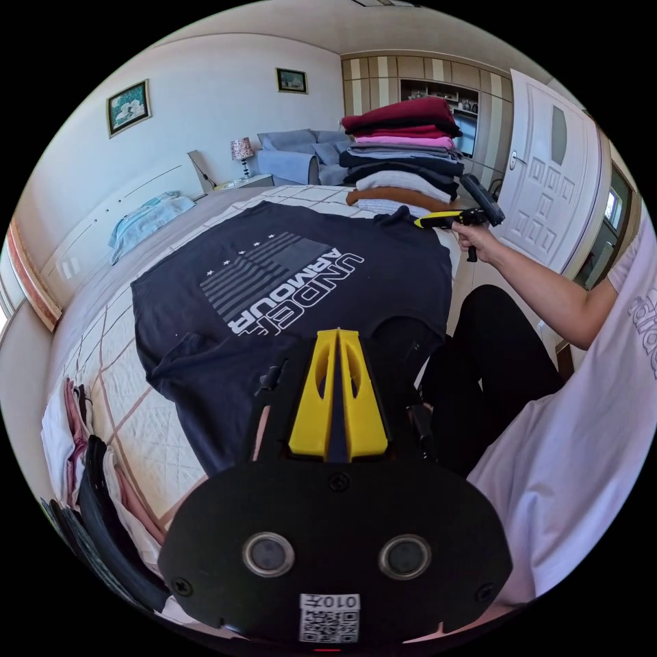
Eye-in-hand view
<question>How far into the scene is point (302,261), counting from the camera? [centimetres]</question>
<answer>roughly 39.2 cm</answer>
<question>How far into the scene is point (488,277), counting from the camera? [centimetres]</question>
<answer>roughly 128.9 cm</answer>
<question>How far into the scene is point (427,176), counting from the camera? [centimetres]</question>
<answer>roughly 38.9 cm</answer>
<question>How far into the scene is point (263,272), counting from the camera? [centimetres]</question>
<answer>roughly 38.0 cm</answer>
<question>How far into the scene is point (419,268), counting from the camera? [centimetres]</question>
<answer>roughly 37.3 cm</answer>
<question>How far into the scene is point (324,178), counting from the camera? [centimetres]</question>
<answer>roughly 158.8 cm</answer>
